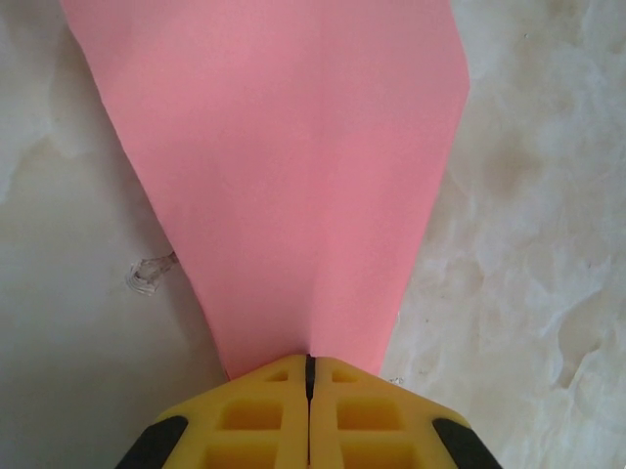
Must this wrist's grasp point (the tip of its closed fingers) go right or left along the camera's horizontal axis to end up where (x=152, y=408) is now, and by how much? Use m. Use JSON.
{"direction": "left", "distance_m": 0.033}

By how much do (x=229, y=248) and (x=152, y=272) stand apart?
0.055 ft

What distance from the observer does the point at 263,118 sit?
88 mm

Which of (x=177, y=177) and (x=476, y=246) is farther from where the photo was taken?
(x=476, y=246)

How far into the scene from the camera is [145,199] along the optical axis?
78mm

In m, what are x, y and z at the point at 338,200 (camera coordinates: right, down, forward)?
(0.008, -0.009, 0.098)

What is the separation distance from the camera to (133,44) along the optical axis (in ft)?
0.246

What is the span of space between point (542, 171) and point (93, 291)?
148 millimetres

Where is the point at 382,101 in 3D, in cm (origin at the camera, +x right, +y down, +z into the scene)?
(2.1, -3.7, 10.4)

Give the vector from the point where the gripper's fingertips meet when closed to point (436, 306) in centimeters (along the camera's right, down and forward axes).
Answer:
(3.9, -1.3, 2.3)

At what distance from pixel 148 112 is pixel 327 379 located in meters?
0.065

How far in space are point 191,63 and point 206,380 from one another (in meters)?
0.069

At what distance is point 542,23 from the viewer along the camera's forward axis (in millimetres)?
138

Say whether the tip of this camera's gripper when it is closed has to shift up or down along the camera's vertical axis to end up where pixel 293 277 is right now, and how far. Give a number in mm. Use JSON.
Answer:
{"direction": "up", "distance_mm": 25}

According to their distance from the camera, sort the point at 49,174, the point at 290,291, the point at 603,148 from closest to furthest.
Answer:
the point at 49,174, the point at 290,291, the point at 603,148

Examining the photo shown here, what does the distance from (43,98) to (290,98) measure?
0.164 ft

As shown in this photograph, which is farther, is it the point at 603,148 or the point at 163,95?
the point at 603,148

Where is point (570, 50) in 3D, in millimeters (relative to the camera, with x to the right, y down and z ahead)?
(102, -72, 146)

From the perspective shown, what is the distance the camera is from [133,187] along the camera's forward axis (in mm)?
77

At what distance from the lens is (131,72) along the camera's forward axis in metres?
0.075

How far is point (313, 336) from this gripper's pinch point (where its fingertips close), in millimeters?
10

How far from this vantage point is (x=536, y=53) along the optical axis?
137 millimetres

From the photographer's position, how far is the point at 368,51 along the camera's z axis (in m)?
0.101

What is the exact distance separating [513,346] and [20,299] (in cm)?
14.3

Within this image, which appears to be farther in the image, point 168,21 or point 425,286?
point 425,286

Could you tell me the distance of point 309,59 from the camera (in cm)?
9.3

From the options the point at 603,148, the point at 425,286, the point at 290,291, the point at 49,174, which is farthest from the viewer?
the point at 603,148
